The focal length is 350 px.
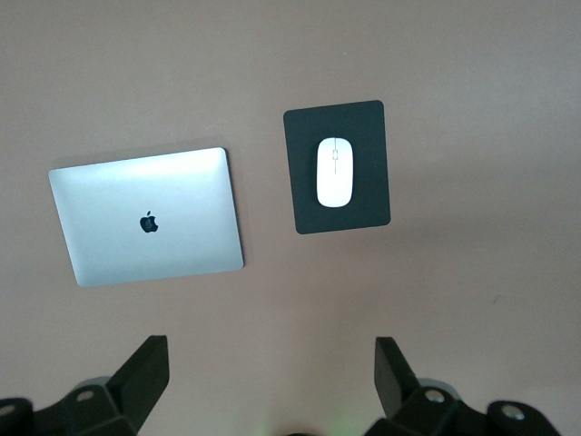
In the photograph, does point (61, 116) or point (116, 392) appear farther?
point (61, 116)

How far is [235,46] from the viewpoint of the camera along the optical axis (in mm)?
556

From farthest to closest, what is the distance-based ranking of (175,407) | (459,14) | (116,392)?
1. (175,407)
2. (459,14)
3. (116,392)

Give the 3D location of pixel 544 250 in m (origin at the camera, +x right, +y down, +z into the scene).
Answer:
(0.447, 0.050, 0.622)

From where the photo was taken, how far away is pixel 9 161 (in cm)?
59.3

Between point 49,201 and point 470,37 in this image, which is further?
point 49,201

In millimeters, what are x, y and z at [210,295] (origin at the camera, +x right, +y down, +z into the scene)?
(-152, 134, 641)

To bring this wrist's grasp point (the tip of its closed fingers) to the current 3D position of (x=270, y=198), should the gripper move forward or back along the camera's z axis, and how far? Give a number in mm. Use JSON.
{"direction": "forward", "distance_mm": 441}

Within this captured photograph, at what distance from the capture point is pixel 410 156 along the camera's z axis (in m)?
0.590

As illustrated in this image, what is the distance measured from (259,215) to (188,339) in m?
0.274

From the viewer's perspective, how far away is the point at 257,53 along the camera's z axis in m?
0.557

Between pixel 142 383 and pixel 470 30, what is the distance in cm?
64.8

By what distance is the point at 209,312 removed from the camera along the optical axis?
0.648 meters

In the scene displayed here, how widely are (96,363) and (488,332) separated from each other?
74.8 centimetres

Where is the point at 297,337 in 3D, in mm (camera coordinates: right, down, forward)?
(7, 216, 658)

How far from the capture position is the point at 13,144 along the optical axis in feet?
1.929

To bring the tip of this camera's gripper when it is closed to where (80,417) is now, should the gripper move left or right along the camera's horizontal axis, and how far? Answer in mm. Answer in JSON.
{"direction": "left", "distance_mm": 47}

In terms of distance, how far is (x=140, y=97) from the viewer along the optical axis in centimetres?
57.2

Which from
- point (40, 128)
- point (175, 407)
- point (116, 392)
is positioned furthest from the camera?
point (175, 407)

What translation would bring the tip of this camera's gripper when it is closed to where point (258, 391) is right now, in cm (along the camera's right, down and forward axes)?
(-5.8, 26.6, 51.7)

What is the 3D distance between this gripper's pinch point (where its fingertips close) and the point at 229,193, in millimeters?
453

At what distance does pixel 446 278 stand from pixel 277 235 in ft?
1.031

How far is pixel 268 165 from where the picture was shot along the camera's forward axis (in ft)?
1.948

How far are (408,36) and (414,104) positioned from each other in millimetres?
103

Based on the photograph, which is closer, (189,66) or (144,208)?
(189,66)

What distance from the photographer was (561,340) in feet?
2.155

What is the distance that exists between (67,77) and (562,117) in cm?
81.3
